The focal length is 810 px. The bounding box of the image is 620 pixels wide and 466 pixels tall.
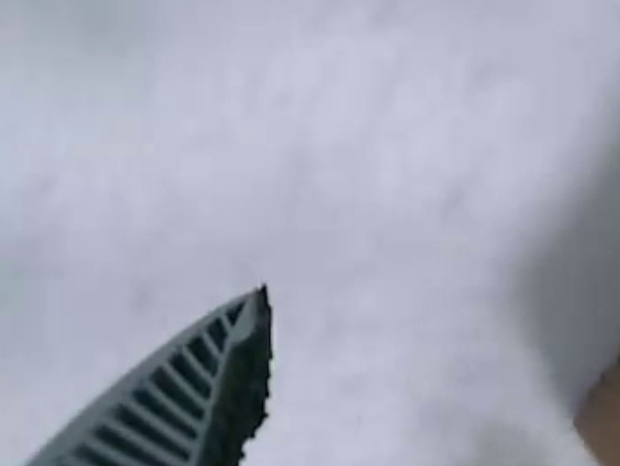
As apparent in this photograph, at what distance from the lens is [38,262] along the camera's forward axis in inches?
7.15

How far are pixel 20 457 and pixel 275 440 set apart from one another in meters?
0.058

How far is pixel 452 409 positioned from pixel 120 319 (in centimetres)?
8.0

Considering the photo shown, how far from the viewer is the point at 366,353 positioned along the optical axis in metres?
0.191

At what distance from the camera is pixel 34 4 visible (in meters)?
0.170

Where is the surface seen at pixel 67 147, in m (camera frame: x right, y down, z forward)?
(-0.053, -0.019, 0.177)

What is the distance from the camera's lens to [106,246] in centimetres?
18.2

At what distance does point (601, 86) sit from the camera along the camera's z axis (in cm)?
18.1

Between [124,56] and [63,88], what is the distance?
1.5 centimetres

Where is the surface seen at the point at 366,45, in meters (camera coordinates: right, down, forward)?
(0.012, -0.041, 0.176)

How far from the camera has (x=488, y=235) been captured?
186 millimetres

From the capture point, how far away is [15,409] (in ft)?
0.619

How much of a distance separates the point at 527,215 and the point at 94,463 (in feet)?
0.402

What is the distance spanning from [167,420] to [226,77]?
93mm

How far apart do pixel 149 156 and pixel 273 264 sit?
0.037 metres

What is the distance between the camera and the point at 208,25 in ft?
0.567

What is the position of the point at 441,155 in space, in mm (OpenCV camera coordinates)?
(30, -18, 182)

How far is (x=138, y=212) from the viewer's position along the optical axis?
18.1 cm
